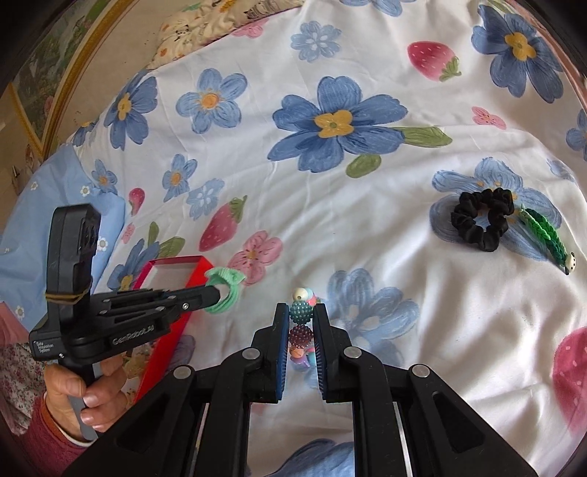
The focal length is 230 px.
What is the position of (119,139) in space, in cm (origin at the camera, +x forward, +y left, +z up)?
(46.9, 55.0, 34.4)

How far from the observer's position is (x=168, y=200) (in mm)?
534

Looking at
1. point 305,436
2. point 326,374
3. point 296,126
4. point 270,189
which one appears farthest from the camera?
point 296,126

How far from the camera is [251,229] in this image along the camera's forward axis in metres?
0.324

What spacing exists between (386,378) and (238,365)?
0.052 meters

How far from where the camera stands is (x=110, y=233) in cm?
58.9

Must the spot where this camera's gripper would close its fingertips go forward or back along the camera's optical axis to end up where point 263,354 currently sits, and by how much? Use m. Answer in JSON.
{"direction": "back", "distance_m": 0.048}

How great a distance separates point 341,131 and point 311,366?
1.282ft

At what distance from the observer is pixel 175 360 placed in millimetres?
229

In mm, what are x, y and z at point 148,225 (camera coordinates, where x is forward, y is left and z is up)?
(535, 421, 73)

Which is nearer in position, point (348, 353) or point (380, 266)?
point (348, 353)

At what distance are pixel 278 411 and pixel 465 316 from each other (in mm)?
164

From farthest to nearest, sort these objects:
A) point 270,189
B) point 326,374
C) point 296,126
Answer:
point 296,126, point 270,189, point 326,374

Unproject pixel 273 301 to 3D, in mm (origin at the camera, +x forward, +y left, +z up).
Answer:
(228, 25, -52)

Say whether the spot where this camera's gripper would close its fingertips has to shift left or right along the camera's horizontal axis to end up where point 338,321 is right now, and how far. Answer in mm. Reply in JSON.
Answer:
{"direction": "right", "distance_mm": 33}

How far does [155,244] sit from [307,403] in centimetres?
50.0

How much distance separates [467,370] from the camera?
0.107m

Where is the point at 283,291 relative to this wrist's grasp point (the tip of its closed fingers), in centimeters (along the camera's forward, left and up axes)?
(10.2, 1.6, -0.5)

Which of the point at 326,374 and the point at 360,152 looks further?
the point at 360,152

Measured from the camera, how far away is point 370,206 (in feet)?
0.809

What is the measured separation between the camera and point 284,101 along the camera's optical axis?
409 mm

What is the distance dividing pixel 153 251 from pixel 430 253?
0.536 meters

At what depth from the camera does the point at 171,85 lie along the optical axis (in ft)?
1.235

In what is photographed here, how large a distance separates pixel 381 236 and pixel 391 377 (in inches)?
6.45

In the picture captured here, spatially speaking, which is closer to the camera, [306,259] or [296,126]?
[306,259]

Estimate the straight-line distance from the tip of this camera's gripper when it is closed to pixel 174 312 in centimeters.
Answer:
8.9

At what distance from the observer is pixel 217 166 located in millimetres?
489
